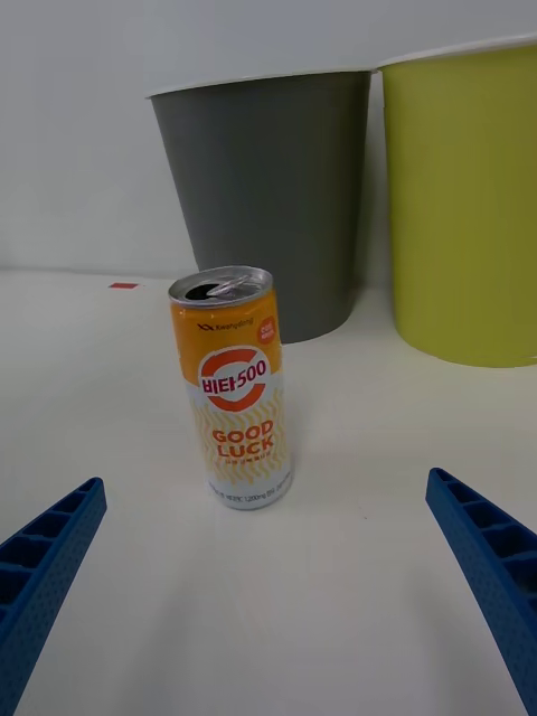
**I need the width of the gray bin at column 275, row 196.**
Around 17cm.

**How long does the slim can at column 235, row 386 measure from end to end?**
Around 14cm.

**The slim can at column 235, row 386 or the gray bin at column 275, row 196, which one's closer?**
The slim can.

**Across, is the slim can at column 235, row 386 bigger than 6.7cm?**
No.

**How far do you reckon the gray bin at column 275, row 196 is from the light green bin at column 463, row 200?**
Around 14cm.

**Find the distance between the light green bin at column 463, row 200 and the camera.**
Around 31cm.

